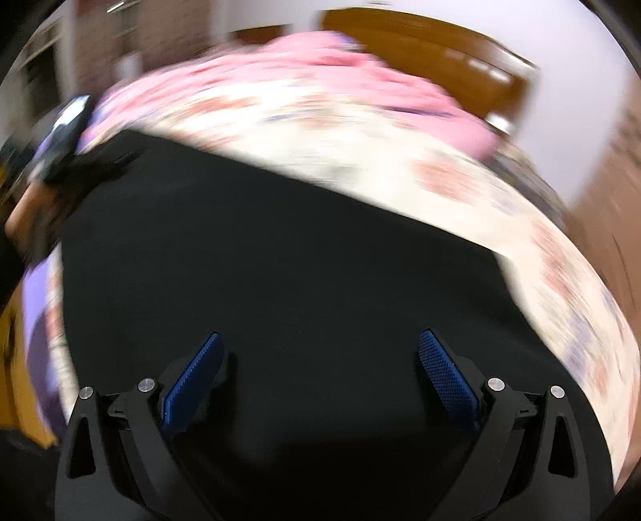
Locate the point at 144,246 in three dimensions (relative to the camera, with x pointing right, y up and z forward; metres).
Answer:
(-0.141, 0.014, 0.159)

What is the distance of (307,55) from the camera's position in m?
0.956

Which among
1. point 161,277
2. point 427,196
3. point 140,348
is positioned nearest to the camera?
point 140,348

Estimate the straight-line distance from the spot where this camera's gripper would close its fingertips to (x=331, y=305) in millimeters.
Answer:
18

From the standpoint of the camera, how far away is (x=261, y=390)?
10.8 cm

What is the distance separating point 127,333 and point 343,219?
0.173 m

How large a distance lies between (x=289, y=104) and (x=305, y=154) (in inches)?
9.73

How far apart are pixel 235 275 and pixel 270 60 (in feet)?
4.262

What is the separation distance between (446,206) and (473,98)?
55.66 inches

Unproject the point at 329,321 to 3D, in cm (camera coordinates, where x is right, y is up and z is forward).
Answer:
(0.4, -3.2, 13.5)

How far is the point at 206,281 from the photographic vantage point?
145mm

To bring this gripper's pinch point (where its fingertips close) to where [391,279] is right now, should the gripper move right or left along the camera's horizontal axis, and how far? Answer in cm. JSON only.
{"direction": "right", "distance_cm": 4.3}

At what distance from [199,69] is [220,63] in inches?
5.09

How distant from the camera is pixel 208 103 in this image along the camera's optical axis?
1.278 ft

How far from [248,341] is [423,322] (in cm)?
10.1

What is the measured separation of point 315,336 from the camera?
0.129m

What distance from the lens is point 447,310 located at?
0.141 m

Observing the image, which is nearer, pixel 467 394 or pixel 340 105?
pixel 467 394

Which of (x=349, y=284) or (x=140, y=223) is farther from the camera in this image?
(x=140, y=223)

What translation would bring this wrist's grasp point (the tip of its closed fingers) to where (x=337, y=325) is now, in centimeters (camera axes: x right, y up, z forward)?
(0.8, 0.3, 0.4)

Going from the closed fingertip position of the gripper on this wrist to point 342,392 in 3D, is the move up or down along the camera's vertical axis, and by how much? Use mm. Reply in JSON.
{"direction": "down", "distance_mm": 26}

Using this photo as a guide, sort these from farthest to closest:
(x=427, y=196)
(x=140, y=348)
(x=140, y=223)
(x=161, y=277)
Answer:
(x=427, y=196) → (x=140, y=223) → (x=161, y=277) → (x=140, y=348)

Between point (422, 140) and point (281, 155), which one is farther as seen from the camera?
point (422, 140)

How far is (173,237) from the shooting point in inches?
6.52

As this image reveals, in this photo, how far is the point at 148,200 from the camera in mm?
195

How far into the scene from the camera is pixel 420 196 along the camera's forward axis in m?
0.245

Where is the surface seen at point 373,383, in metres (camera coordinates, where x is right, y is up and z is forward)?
(0.026, -0.060, 0.113)
